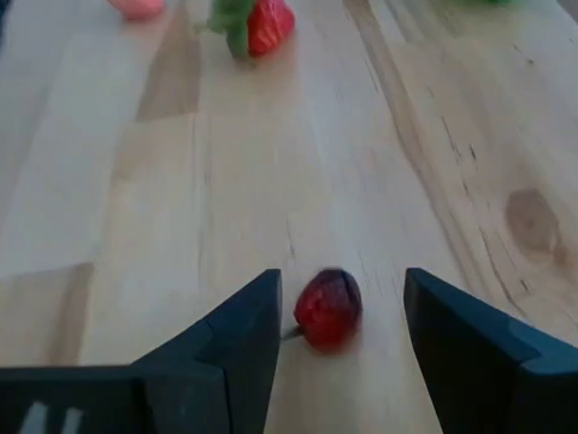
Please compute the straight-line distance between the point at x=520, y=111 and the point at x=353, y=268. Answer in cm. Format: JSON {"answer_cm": 9.7}
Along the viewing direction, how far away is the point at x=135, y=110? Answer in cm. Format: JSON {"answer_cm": 19.2}
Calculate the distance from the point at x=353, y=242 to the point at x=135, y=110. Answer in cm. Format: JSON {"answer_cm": 12.7}
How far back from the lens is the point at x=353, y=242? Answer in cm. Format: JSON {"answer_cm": 13.4}
